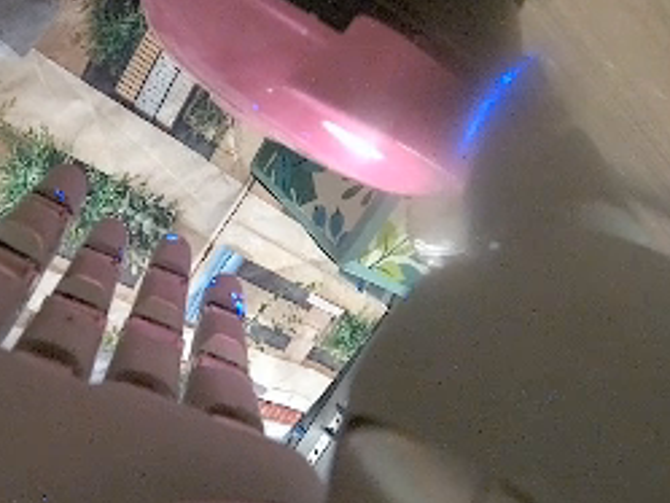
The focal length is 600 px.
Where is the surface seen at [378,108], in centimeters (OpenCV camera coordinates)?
(0.8, -2.8, 13.3)

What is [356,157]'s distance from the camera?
0.504 feet

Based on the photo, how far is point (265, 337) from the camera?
39.52 inches

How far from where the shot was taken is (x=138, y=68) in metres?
0.630

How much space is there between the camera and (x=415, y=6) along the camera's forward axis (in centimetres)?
13.6

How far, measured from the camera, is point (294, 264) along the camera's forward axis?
3.147 feet

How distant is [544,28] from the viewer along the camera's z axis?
22.9 cm

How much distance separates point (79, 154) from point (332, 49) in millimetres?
576

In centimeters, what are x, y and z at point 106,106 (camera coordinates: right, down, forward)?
(-25.3, -14.9, 62.0)

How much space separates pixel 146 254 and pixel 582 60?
24.34 inches

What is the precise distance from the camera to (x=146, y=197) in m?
0.717

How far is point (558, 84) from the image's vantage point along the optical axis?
28.4 centimetres

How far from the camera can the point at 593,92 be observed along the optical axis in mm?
270

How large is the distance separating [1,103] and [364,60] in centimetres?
54.1

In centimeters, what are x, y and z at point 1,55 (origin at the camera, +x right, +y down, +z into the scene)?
(-32.4, -17.8, 52.2)
